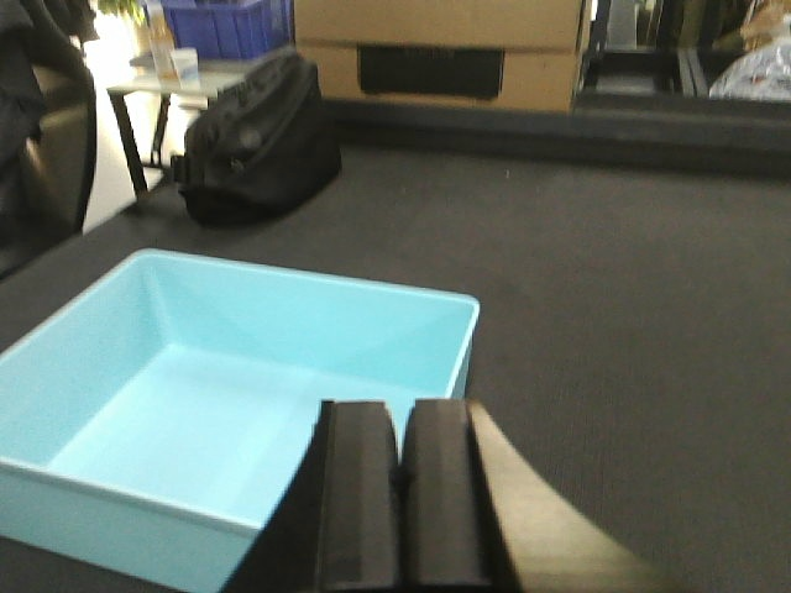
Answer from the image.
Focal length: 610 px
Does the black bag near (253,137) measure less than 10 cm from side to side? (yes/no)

No

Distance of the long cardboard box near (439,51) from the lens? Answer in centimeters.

108 cm

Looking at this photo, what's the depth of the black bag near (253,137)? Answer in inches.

33 in

